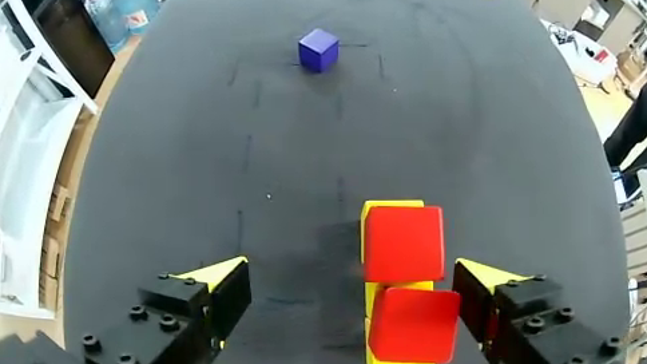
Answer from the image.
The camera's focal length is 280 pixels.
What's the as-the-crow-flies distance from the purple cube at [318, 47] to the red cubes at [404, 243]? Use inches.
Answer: About 8.8 in
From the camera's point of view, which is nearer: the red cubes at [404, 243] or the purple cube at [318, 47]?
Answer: The red cubes
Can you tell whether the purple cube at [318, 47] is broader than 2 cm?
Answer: Yes
